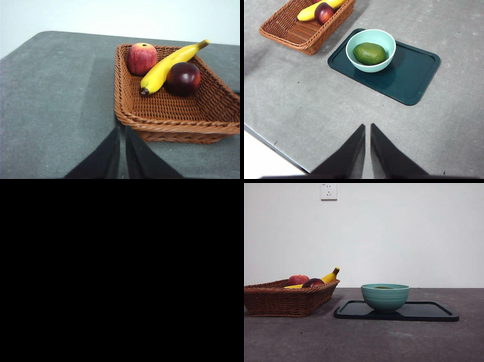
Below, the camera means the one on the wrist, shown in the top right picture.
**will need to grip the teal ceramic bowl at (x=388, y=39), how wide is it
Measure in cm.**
11.8 cm.

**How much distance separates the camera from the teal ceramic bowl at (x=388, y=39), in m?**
0.419 m.

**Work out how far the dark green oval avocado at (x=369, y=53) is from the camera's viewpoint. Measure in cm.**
40.4 cm.

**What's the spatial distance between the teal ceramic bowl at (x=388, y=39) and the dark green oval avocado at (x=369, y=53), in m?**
0.063 m.

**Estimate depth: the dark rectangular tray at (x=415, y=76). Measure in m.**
0.414 m.

